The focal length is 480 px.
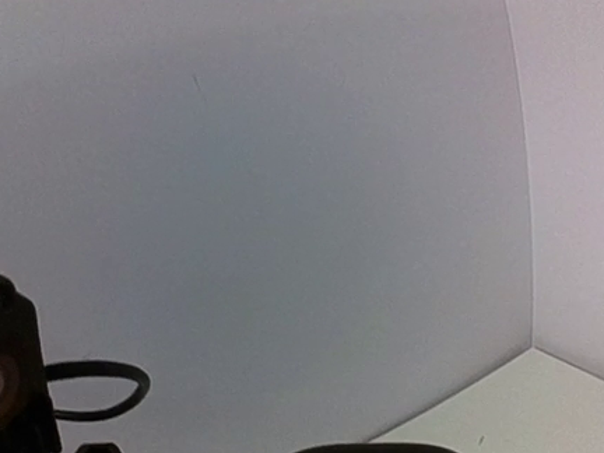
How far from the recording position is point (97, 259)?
387mm

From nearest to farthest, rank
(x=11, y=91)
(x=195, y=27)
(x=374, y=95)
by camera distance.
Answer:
1. (x=11, y=91)
2. (x=195, y=27)
3. (x=374, y=95)

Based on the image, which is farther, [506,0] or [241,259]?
[506,0]

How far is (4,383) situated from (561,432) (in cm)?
57.1

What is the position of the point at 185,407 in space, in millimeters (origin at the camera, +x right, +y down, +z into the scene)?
(-116, 178, 442)

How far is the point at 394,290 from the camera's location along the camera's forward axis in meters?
0.527

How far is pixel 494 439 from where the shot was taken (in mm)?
493

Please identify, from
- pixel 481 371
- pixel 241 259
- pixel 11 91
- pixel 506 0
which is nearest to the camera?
pixel 11 91

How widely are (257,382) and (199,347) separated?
0.250 feet

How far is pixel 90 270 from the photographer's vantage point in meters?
0.386

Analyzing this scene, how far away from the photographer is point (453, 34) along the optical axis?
509 mm

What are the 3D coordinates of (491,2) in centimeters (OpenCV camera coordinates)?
(23.4, -28.3, 52.6)

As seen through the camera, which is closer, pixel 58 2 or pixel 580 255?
pixel 58 2

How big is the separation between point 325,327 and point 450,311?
177 mm

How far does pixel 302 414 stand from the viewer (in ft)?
1.647

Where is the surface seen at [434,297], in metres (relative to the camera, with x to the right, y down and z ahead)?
(0.158, 0.084, 0.555)

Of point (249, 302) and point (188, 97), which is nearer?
point (188, 97)

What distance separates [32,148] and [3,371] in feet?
1.040

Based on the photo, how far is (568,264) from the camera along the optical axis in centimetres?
57.3

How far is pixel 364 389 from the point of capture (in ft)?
1.749

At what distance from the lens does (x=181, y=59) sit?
391 millimetres

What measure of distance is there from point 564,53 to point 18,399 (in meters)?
0.598

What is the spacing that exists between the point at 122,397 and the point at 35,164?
0.226m
